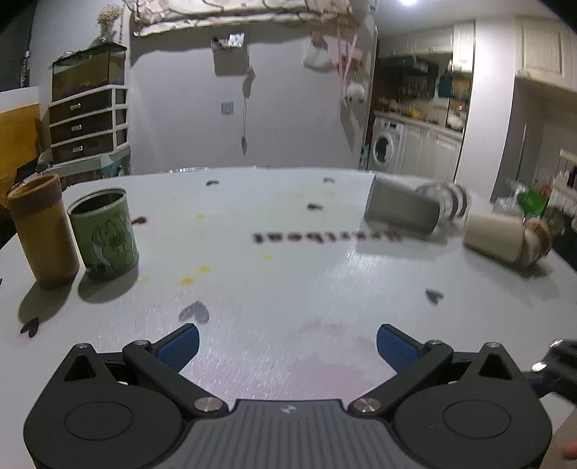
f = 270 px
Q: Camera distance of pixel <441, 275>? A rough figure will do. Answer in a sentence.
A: The depth is 12 inches.
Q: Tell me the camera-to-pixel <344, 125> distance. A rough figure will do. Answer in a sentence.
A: I'd estimate 45 inches.
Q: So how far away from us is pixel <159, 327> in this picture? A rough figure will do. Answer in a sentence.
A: That's 8 inches.
